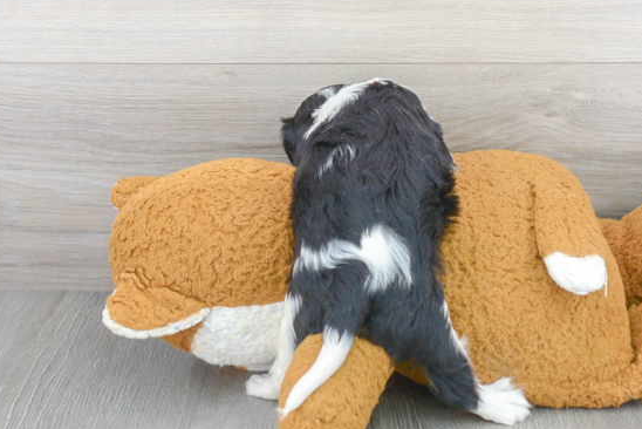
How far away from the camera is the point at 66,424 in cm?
93

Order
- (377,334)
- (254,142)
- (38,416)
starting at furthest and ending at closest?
(254,142) → (38,416) → (377,334)

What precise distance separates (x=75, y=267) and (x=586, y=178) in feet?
2.50

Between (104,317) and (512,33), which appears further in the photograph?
(512,33)

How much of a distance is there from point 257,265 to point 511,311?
10.8 inches

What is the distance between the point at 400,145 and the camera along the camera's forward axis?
832 millimetres

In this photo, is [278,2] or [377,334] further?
[278,2]

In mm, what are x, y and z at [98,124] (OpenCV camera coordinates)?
(-308, -125, 1147)

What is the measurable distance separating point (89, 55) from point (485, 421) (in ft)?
2.30

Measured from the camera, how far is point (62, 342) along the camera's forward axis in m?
1.11

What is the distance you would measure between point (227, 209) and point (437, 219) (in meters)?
0.23

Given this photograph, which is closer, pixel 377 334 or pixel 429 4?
pixel 377 334

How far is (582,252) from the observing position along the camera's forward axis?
0.82m

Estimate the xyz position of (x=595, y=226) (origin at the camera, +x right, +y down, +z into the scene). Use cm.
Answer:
(31, 1, 89)

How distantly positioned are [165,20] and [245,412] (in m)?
0.52

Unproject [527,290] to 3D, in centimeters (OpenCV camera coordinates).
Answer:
(22, 8, 85)

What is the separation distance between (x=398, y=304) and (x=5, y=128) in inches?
26.6

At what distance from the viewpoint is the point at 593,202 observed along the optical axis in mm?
1116

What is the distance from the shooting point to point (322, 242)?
31.4 inches

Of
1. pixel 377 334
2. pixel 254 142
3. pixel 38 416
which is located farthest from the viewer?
pixel 254 142

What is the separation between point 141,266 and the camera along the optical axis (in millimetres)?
887

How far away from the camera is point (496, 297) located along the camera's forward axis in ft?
2.79

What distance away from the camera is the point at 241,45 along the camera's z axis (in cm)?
109
